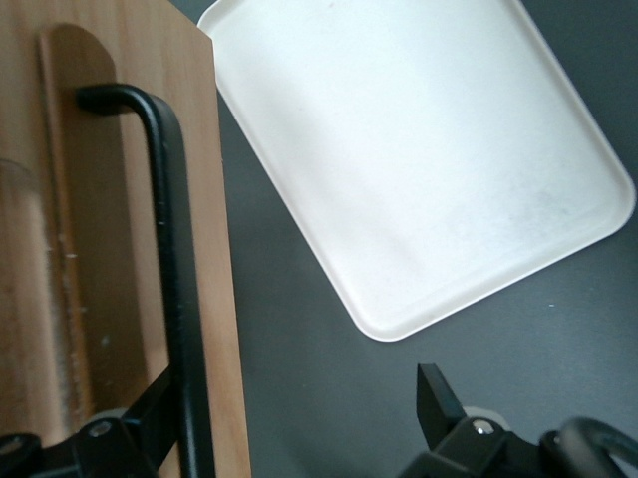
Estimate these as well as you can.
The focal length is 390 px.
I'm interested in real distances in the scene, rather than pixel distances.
(1) how far apart point 129,90 and point 94,125
Solution: Point 94,125 lies at a distance from point 129,90 of about 0.022 meters.
(2) Between point 438,195 and the handle at 168,248, what's the distance?
Solution: The distance of point 438,195 from the handle at 168,248 is about 0.296 meters.
(3) Let me know the depth of the handle at 168,248.
Solution: From the viewpoint of this photo, the handle at 168,248 is 0.122 meters away.
(4) Camera distance of point 265,59?
Solution: From where the picture was taken, point 265,59 is about 0.392 meters away.
(5) Compute the depth of point 94,125 in camera coordinates.
Solution: The estimated depth of point 94,125 from the camera is 0.137 meters.
